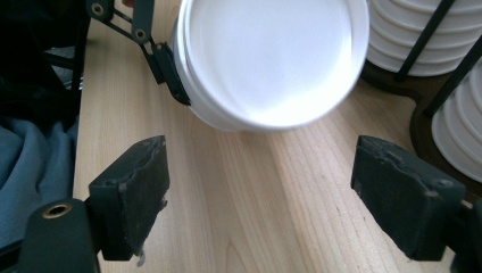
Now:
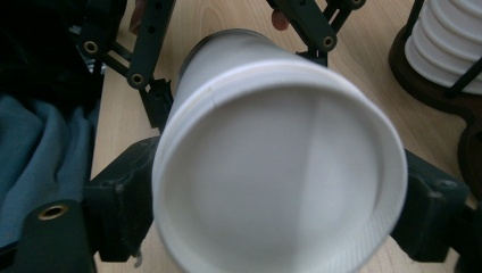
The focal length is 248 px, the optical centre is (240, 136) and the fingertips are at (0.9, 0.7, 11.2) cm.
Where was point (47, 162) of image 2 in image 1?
[28, 174]
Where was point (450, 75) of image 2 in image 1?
[396, 61]
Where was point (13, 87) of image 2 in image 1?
out of view
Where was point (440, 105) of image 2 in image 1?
[392, 89]
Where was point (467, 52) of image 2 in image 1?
[406, 40]
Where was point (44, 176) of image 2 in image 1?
[26, 188]
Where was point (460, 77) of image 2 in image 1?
[404, 62]
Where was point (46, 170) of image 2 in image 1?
[27, 181]
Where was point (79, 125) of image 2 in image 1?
[58, 139]
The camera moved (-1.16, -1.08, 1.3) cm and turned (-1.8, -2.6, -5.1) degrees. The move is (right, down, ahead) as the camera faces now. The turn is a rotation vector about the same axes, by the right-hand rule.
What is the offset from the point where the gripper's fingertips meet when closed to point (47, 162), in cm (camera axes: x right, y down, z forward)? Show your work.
Same point in image 1: (28, 174)
Lens distortion: small
With the camera's turn undone = (28, 174) rotated by (1.8, 2.6, 5.1) degrees = (45, 147)
Shift in y = 147 - 162 = -15 px
Pixels from centre = 147 - 136 = 11 px
Depth = (focal length * move down - pixels from centre * move ahead) / shift = (248 * (-1.08) - 11 * 1.3) / (-15) = (-267.84 - 14.3) / (-15) = -282.14 / (-15) = 18.8 cm
Right of the camera ≈ -14.8 cm
Down from the camera ≈ 2.0 cm
From the fingertips = (right, down, depth) - fingertips = (-14.8, 2.0, 18.8) - (0.9, 0.7, 11.2) = (-15.7, 1.3, 7.6) cm
Would the fingertips close on that exact spot? no
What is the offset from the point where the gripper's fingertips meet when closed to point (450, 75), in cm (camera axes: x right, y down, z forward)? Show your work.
Same point in image 1: (396, 61)
Lens distortion: small
With the camera's turn undone = (396, 61) rotated by (1.8, 2.6, 5.1) degrees = (420, 65)
Shift in x = 420 - 450 = -30 px
Pixels from centre = 420 - 240 = 180 px
Depth = (focal length * move right - pixels from centre * move ahead) / shift = (248 * (-1.16) - 180 * 1.3) / (-30) = (-287.68 - 234) / (-30) = -521.68 / (-30) = 17.4 cm
Right of the camera ≈ 14.9 cm
Down from the camera ≈ -4.3 cm
From the fingertips = (right, down, depth) - fingertips = (14.9, -4.3, 17.4) - (0.9, 0.7, 11.2) = (14.0, -5.0, 6.2) cm
Would the fingertips close on that exact spot? no
